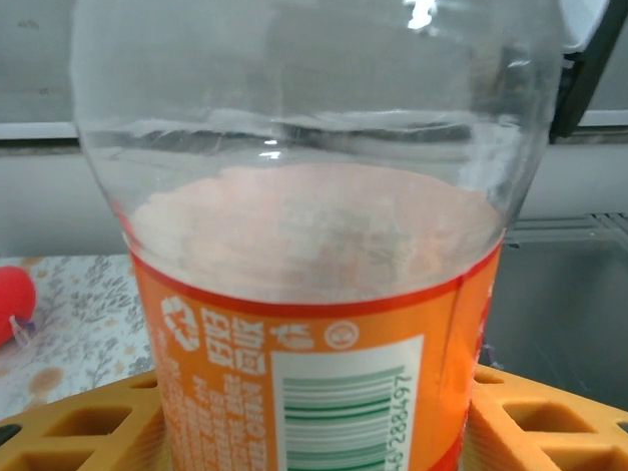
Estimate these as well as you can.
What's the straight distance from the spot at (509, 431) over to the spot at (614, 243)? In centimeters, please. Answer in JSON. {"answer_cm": 87.0}
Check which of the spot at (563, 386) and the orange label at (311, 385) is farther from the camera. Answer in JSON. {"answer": "spot at (563, 386)"}
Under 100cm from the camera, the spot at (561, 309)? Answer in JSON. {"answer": true}
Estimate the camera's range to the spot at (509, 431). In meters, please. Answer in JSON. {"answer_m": 0.062}
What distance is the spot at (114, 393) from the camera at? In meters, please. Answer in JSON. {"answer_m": 0.075}
